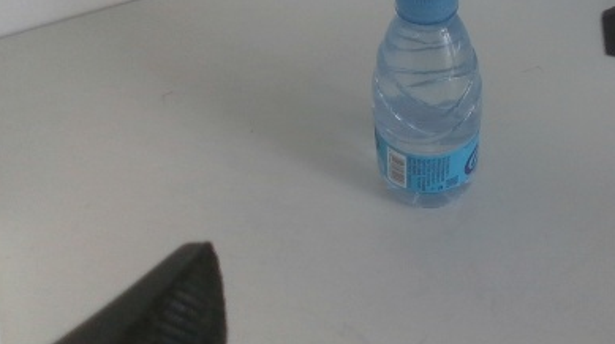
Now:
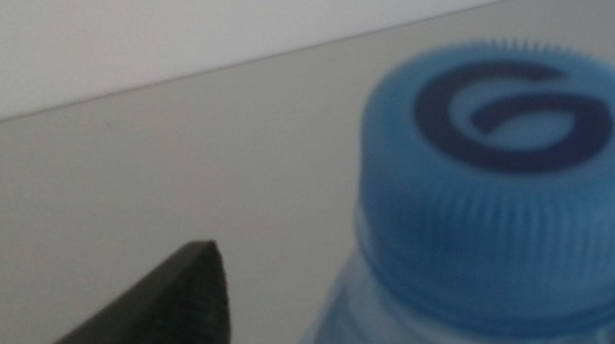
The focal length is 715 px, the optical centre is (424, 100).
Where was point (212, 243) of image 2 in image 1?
on the gripper
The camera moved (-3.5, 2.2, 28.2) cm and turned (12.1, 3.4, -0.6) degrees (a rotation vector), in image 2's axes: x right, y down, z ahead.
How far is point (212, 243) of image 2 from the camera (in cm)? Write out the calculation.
In image 1: it moves with the camera, so can't triangulate
Depth by eye ≈ 11.5 cm
